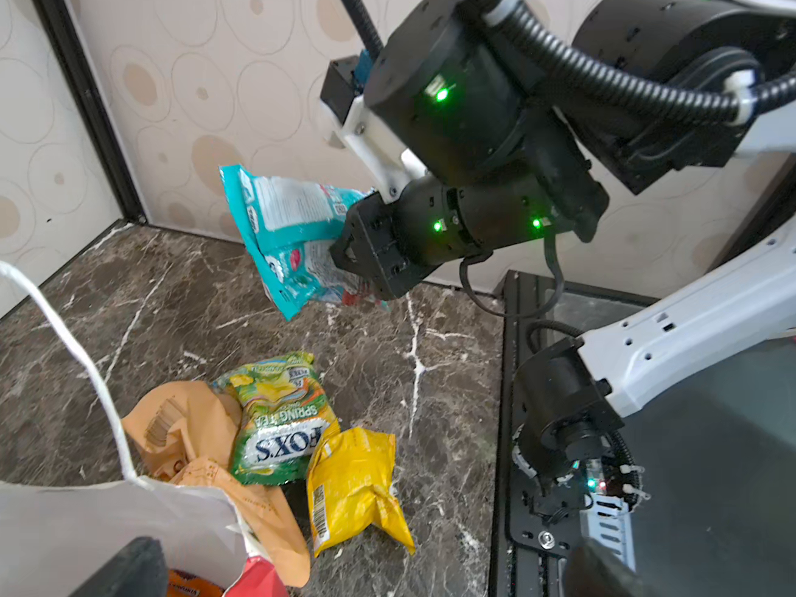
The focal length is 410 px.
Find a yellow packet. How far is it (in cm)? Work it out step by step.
Location: (352, 465)
Edges: (308, 498), (391, 490)
Apparent span = sqrt((391 - 308)^2 + (498 - 490)^2) = 83 px
Physical span ≈ 7.7 cm
Depth = focal length * physical span / apparent span = 410 * 7.7 / 83 = 38.0 cm
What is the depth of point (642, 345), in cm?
33.2
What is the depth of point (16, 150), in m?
0.603
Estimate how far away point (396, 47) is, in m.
0.188
